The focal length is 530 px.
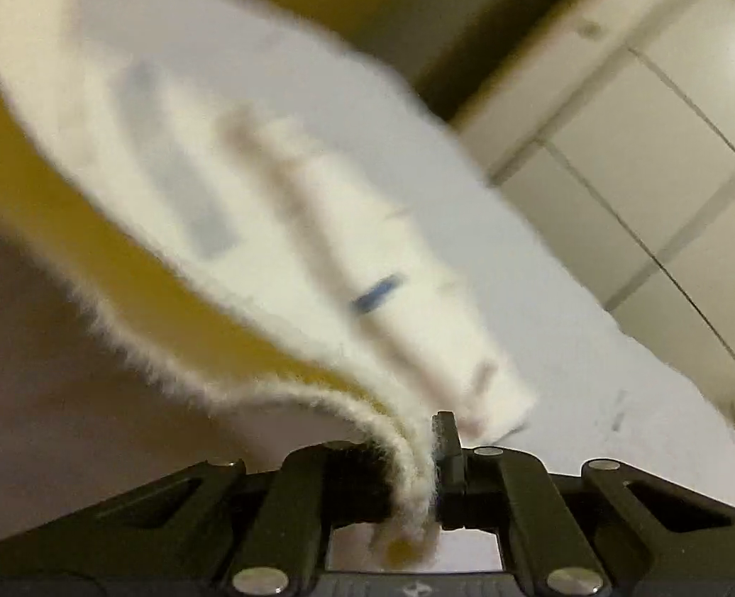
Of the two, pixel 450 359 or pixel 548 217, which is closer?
pixel 450 359

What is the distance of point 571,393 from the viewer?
643mm

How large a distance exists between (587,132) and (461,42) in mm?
1542

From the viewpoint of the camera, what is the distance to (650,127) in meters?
1.977

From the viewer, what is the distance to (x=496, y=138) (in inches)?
90.14

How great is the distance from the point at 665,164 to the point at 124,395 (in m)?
2.327

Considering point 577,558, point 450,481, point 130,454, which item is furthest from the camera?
point 130,454

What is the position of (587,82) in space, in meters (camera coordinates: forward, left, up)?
(2.061, -0.951, 0.975)

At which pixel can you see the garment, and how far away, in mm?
(197, 196), 386 mm

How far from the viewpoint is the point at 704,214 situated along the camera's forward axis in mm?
1939

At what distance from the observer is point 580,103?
6.874 ft

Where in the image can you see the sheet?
(566,337)

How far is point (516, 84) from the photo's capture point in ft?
7.212

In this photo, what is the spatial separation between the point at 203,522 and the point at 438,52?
370.6 cm

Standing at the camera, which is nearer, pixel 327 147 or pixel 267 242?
pixel 267 242

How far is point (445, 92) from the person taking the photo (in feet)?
11.023

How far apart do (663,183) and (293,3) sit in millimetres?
1756

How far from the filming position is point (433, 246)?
67.8cm

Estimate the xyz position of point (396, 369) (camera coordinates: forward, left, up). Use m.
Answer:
(0.414, -0.022, -0.056)
